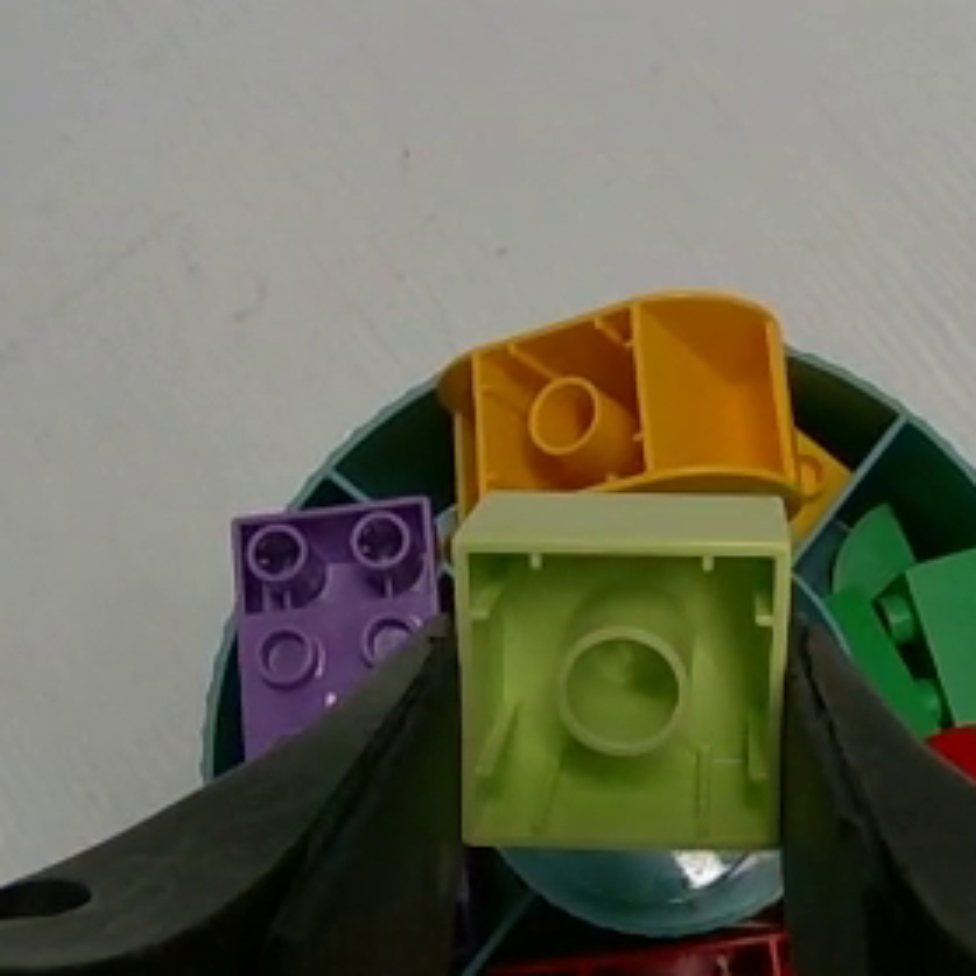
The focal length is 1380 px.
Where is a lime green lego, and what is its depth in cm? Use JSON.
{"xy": [620, 613], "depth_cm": 13.7}
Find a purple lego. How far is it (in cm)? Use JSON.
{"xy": [341, 578], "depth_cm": 21.8}
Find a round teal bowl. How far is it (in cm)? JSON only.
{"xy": [526, 918], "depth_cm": 22.1}
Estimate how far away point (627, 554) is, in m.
0.131
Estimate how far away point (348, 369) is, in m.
0.342
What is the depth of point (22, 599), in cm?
32.1
